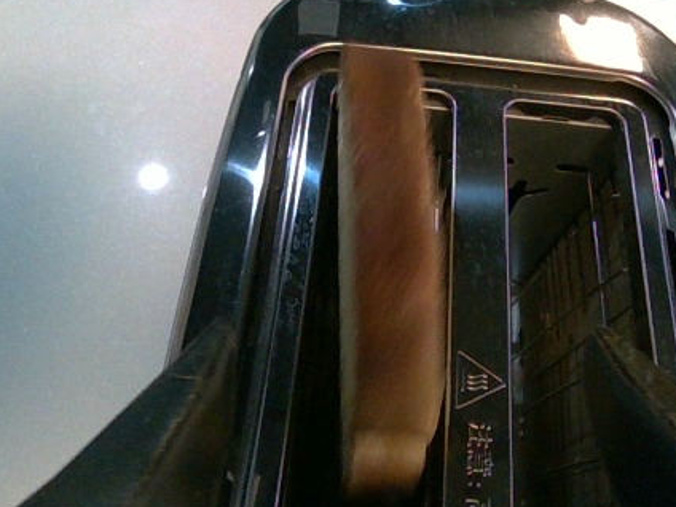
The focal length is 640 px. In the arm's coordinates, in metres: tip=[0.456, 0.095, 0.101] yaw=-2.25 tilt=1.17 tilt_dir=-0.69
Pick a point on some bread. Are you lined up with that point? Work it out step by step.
Bread: pixel (385, 276)
Spot straight below the gripper: (397, 373)
Offset right in the picture ≈ -0.002 m
Offset up in the picture ≈ 0.017 m
Picture right, in the arm's axes = (cos(yaw), sin(yaw)) = (cos(-2.25), sin(-2.25)) = (-0.628, -0.778)
Picture up, in the arm's axes = (-sin(yaw), cos(yaw)) = (0.778, -0.628)
Move = offset right × picture right + offset up × picture up = -0.002 × (-0.628, -0.778) + 0.017 × (0.778, -0.628) = (0.014, -0.009) m
Goal = tip + move = (0.456, 0.095) + (0.014, -0.009) = (0.470, 0.086) m
Length of the move = √(0.014² + (-0.009)²) = 0.017 m
Lined up (within 0.02 m)? 0.017 < 0.02, so yes
